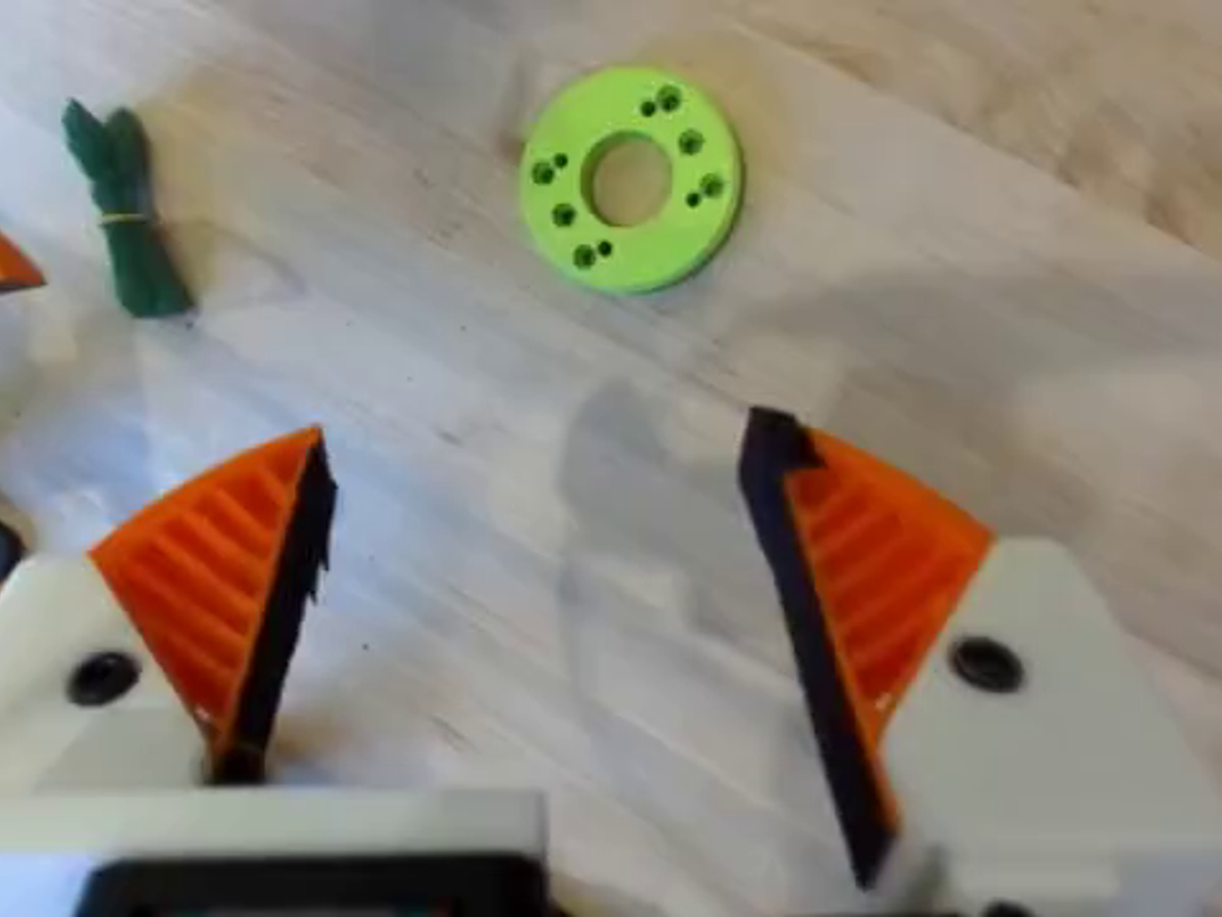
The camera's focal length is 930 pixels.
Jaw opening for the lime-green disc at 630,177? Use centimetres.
About 9.2 centimetres across.

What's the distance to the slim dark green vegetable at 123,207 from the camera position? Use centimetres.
It's about 43.6 centimetres away.

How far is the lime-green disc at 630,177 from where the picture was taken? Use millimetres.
Its depth is about 395 millimetres.

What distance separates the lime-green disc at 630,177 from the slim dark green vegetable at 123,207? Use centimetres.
That's roughly 23.6 centimetres.

